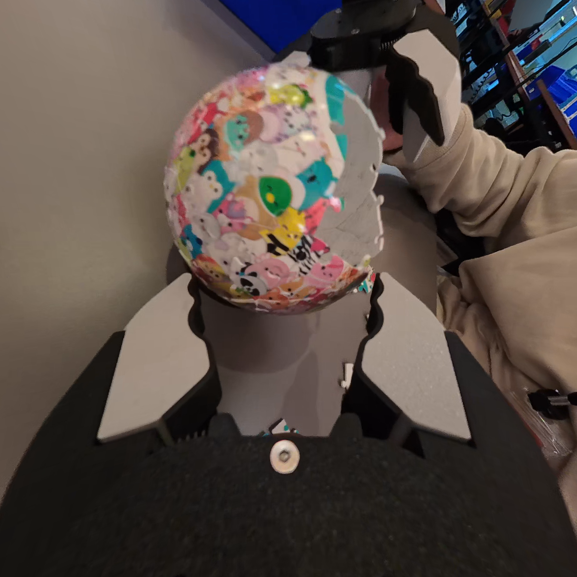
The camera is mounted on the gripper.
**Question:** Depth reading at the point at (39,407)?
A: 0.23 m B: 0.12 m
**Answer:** B

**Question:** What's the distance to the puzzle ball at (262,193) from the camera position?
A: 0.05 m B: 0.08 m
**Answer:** B

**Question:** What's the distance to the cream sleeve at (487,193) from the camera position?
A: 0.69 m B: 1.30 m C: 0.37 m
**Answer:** C

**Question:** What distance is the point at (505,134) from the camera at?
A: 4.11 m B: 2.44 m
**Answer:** B

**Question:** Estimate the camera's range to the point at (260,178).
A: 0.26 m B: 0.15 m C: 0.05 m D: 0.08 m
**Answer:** D

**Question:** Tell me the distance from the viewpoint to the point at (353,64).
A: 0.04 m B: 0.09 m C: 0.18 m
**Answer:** C

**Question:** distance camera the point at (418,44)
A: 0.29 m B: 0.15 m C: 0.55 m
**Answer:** B

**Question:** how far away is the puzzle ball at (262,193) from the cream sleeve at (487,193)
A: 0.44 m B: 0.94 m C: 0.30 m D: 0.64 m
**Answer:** A

